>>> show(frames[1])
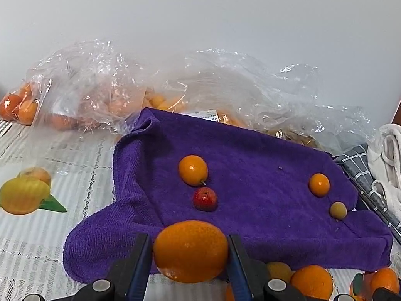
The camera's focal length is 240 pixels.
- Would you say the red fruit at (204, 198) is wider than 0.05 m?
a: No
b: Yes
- a
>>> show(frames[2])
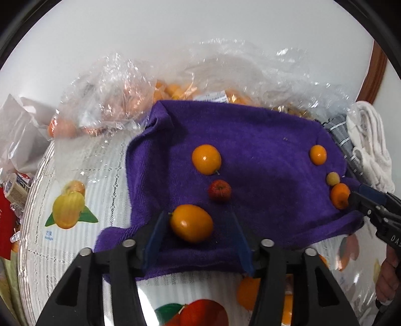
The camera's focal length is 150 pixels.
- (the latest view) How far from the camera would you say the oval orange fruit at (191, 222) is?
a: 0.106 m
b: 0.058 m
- a
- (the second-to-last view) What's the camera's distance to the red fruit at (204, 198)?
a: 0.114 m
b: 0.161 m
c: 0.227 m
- c
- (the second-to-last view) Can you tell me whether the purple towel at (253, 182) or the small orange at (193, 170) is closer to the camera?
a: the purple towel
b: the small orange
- b
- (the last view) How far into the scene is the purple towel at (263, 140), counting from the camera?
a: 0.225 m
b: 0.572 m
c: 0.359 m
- a
